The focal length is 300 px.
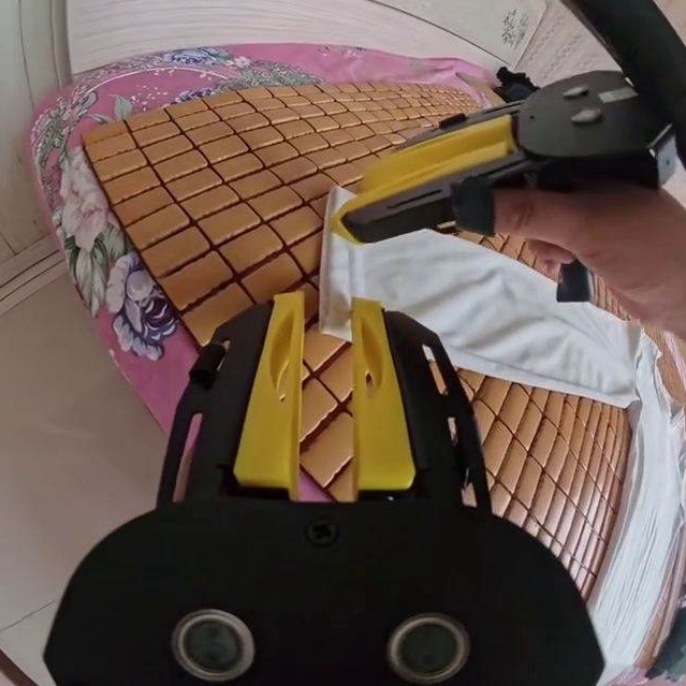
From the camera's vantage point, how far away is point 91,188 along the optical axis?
191mm

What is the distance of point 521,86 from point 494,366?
1581mm

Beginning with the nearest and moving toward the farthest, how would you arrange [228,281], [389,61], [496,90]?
[228,281] < [389,61] < [496,90]

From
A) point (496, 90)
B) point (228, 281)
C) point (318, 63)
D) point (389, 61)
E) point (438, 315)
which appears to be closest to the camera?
point (228, 281)

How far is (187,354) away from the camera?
0.637 ft

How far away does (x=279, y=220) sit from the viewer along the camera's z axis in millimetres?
249

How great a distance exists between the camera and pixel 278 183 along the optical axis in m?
0.26

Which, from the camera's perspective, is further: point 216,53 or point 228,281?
point 216,53

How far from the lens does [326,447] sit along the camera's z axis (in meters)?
0.21

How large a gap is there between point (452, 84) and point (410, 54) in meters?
0.17

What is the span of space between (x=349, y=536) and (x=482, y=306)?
1.042 feet

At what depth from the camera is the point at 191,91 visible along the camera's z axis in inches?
10.86

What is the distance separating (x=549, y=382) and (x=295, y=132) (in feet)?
1.42

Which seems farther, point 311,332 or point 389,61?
point 389,61

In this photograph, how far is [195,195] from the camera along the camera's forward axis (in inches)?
8.92

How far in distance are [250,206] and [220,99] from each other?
0.20 metres

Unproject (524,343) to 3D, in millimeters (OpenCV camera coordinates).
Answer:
(216, 6, 326)

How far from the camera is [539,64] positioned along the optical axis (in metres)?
1.10

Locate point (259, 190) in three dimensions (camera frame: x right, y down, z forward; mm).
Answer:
(-79, -141, 252)

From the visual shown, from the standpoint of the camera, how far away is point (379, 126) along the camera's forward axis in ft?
1.27

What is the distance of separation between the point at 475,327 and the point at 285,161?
0.27 m

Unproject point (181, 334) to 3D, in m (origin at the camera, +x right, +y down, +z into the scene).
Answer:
(-0.112, -0.003, 0.194)

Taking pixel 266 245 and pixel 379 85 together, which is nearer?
pixel 266 245
